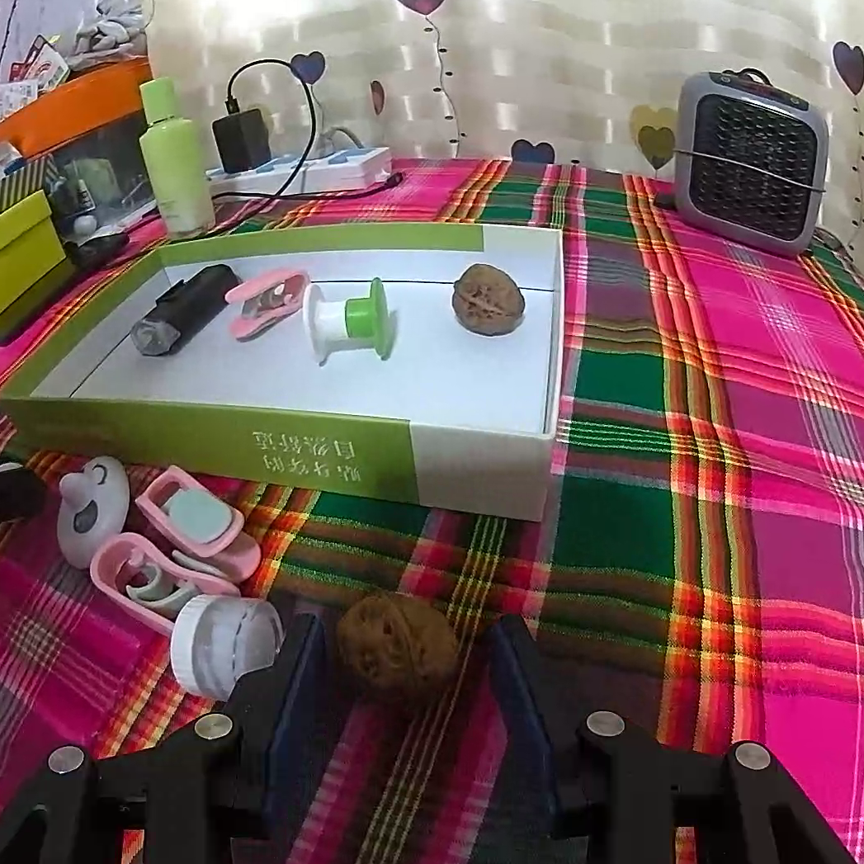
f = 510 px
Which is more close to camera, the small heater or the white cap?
The white cap
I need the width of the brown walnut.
1.1 in
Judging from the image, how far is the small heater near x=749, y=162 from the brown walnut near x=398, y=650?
15.2 in
